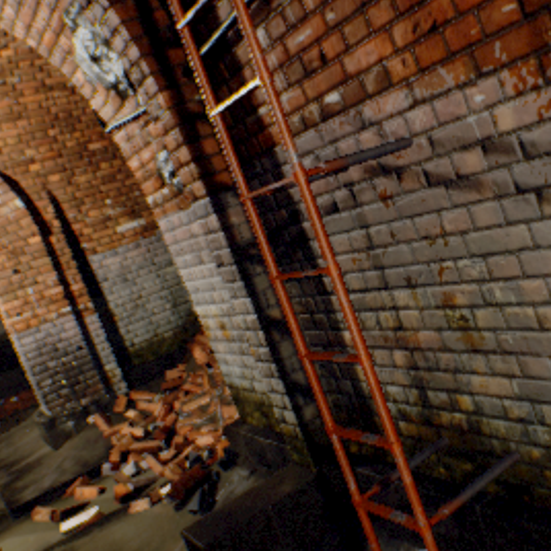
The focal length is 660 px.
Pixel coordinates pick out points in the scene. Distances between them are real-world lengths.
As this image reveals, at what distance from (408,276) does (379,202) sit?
318mm

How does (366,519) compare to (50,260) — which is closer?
(366,519)

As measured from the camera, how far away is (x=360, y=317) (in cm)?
303

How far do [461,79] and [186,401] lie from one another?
6.61 metres

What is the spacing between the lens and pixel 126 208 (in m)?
9.43

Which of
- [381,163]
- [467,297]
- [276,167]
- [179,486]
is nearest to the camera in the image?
[467,297]

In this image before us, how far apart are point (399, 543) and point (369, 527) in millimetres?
541

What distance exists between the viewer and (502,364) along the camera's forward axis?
228 cm

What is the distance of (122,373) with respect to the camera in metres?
9.16

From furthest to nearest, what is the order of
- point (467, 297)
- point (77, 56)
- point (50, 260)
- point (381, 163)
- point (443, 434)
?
point (50, 260)
point (77, 56)
point (443, 434)
point (381, 163)
point (467, 297)

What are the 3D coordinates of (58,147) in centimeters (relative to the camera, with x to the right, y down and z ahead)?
(-255, -160, 891)

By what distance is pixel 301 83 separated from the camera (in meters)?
2.71

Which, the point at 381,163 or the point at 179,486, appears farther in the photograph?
the point at 179,486

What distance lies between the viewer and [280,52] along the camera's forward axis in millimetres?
2747

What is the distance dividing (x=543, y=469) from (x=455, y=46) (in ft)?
5.02

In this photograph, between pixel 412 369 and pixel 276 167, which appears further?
pixel 276 167

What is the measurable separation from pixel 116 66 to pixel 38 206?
514 cm

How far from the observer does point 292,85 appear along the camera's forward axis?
109 inches

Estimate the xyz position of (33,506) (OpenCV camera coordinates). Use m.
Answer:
(-2.33, 2.34, 7.46)

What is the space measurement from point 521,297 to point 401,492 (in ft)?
4.58

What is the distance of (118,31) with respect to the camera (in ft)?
11.2

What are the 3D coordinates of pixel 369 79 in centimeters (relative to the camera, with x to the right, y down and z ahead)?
(35, -71, 233)

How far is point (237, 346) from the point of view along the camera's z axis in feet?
15.0
